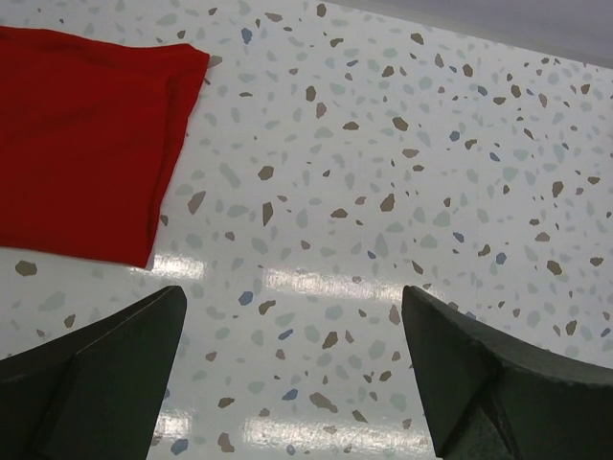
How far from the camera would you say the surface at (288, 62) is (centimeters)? 43.9 centimeters
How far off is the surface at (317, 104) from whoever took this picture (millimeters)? 434 millimeters
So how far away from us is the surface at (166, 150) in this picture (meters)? 0.379 meters
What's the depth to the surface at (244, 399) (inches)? 14.0 inches
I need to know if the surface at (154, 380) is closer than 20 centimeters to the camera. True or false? True
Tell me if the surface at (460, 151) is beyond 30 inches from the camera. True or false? False
